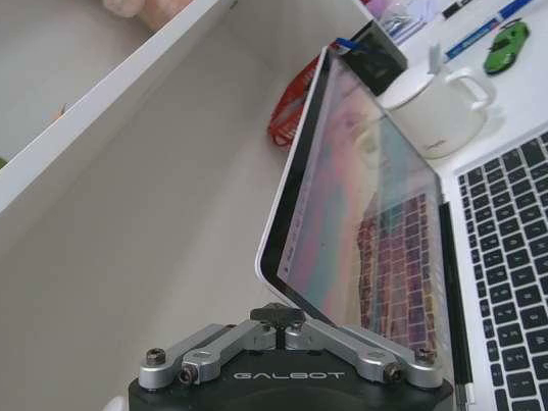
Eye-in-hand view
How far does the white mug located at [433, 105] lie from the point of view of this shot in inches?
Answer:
~18.9 inches.
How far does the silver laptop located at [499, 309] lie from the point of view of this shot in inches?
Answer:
~12.5 inches.
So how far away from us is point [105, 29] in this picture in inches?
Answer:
~26.2 inches.
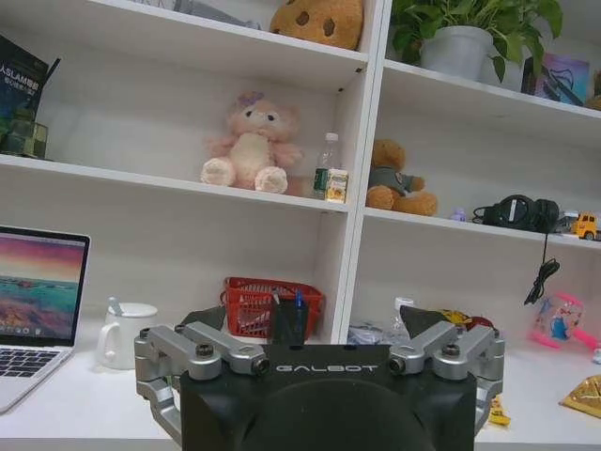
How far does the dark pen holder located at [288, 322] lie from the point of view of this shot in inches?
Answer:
~31.5 inches.
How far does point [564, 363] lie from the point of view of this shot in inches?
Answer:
~39.6 inches.
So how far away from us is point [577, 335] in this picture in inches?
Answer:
~47.4 inches.
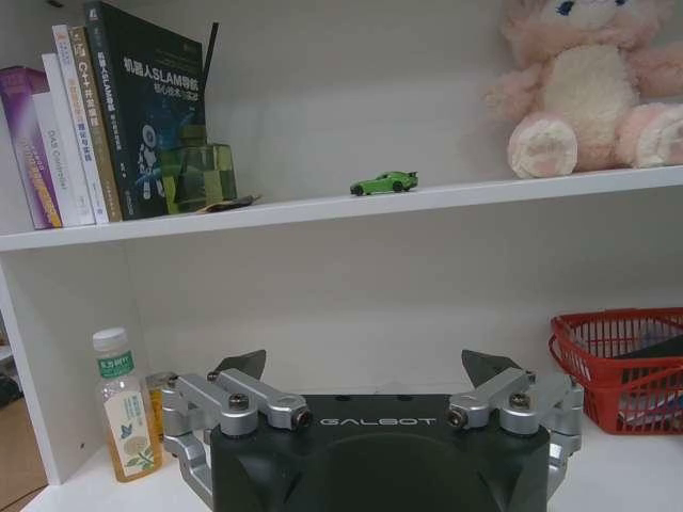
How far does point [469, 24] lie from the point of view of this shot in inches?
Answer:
~24.2 inches.
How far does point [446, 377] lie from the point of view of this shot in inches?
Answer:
~28.7 inches.
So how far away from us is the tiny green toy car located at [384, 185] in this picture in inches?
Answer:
~19.4 inches.
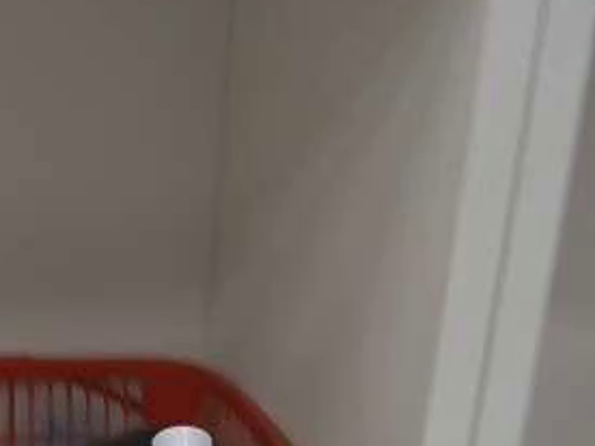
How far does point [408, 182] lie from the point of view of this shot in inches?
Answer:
~11.8 inches.
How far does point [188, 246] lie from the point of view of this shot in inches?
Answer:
~19.4 inches.
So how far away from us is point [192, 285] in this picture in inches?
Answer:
~19.5 inches.
